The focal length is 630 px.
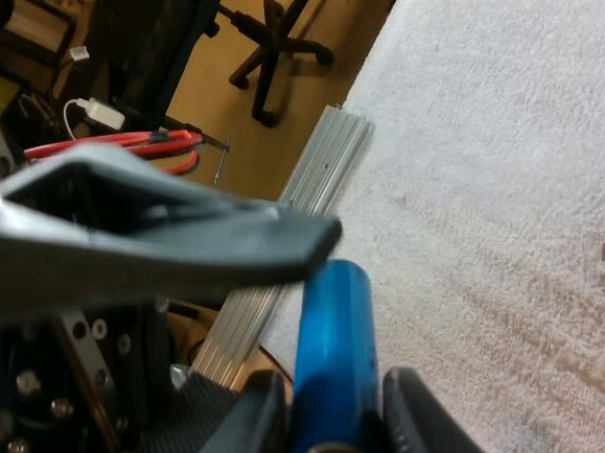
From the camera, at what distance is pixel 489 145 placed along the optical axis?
1.697 feet

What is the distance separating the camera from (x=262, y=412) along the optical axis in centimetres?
8.7

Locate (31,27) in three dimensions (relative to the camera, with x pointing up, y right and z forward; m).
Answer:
(1.116, -1.516, 3.607)

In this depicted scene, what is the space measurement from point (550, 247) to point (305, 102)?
5.790 ft

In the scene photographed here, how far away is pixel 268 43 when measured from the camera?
7.521ft

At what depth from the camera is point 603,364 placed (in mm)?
385

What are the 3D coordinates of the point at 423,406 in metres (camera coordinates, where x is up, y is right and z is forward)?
(-0.024, 0.016, 0.086)

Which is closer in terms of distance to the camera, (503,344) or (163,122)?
(503,344)

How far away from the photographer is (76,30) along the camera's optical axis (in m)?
3.711

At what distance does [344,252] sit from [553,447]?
274 mm

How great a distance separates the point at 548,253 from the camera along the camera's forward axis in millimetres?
441

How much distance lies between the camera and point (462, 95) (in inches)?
22.11

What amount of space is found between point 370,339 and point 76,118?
1.142m

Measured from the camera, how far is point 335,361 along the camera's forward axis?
11.2 cm

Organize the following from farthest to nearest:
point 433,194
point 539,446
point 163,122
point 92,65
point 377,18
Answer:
point 377,18
point 92,65
point 163,122
point 433,194
point 539,446

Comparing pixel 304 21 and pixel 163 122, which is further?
pixel 304 21

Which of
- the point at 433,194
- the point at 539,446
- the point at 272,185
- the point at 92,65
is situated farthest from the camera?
the point at 272,185

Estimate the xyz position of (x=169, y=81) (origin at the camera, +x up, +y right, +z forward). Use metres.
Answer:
(0.243, -0.222, 1.072)

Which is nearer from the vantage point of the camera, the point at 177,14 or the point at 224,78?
the point at 177,14

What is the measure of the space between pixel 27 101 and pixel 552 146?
3.262ft

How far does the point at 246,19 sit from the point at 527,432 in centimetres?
213.3

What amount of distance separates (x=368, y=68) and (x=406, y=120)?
10.9cm

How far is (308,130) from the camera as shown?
2066mm
